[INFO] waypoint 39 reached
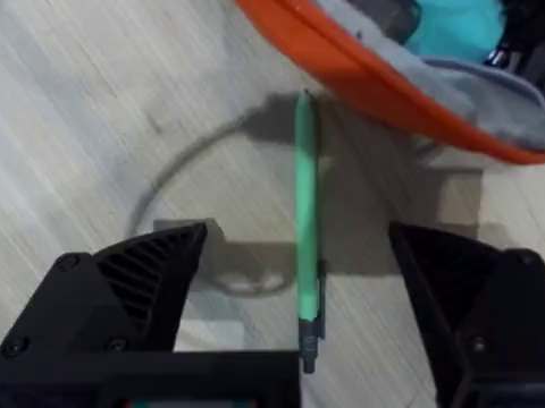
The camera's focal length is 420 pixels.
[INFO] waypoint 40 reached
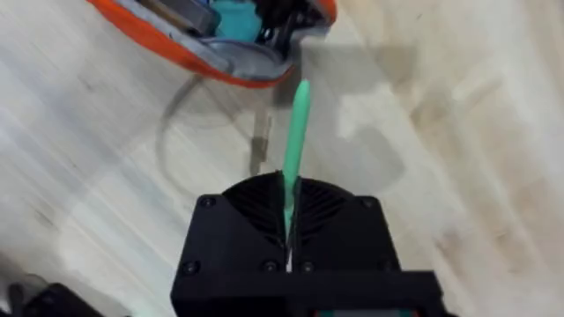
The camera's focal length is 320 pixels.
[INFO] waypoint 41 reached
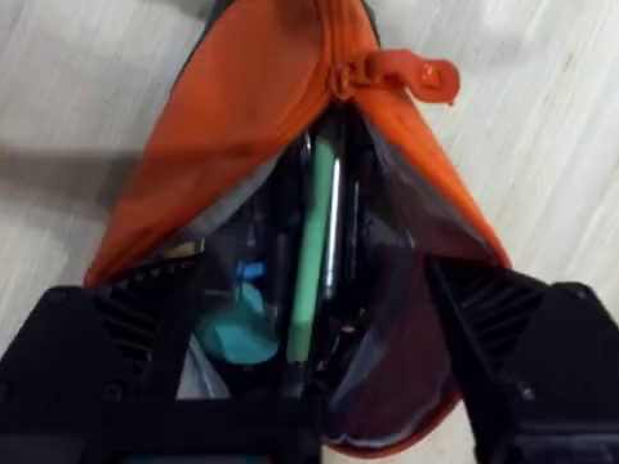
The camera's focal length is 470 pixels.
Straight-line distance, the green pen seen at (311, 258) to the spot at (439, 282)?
Roughly 2.0 inches.
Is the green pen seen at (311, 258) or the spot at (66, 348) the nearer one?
The spot at (66, 348).
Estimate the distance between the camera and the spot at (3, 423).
Roughly 4.0 inches.
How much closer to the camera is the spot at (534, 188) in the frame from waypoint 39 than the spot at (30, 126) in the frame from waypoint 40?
3.6 inches.
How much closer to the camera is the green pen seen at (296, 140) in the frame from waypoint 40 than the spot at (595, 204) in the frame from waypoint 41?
6.2 inches.
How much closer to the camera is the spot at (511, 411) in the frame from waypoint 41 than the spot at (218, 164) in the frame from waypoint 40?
8.1 inches.
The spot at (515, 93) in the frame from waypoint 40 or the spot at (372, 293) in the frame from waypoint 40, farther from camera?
The spot at (515, 93) in the frame from waypoint 40.
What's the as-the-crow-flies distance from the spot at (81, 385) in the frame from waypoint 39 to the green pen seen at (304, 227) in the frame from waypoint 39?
Roughly 4.9 inches.
